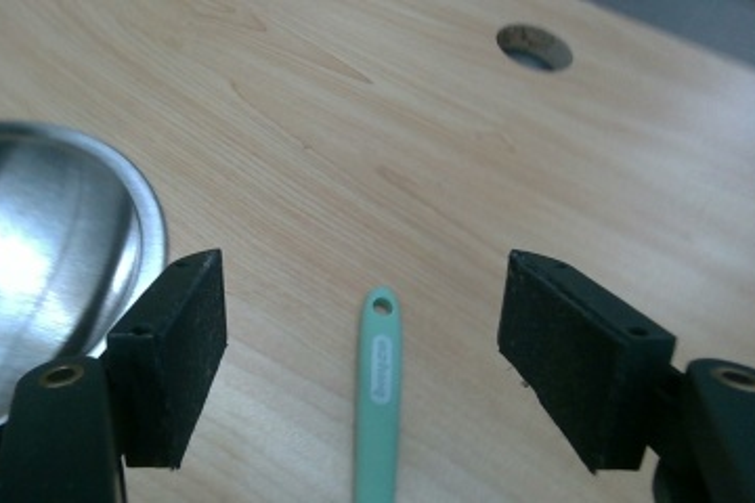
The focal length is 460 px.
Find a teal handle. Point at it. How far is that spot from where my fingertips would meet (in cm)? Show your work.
Where the fingertips would meet: pixel (360, 277), depth ~ 11.2 cm
Teal handle: pixel (378, 392), depth ~ 15.3 cm
Forward = object depth - fingertip depth = 15.3 - 11.2 = 4.1 cm
Right of the fingertips ~ 0.9 cm
Down from the fingertips ~ 4.1 cm
Total distance = sqrt(forward**2 + right**2 + down**2) = sqrt(4.1**2 + 0.9**2 + 4.1**2) = 5.9 cm
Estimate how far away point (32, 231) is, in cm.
17.4
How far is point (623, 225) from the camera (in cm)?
21.5
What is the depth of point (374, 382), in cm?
15.4
